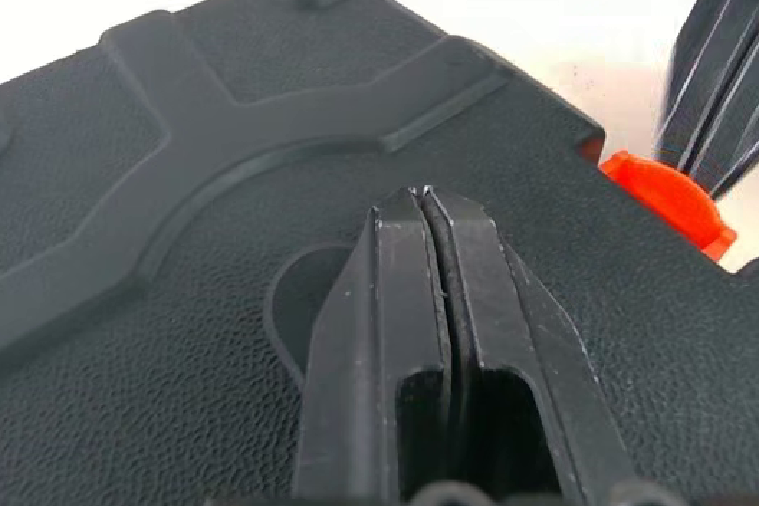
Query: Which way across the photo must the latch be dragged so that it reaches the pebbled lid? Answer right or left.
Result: left
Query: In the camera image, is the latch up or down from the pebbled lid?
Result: up
